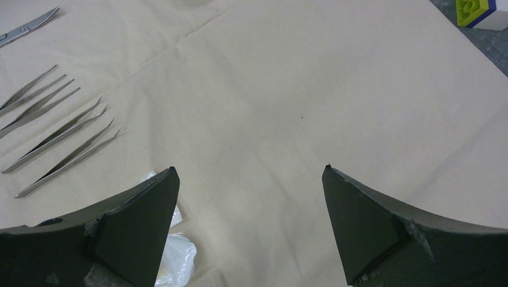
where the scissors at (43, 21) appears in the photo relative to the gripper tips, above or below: above
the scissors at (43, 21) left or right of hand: left
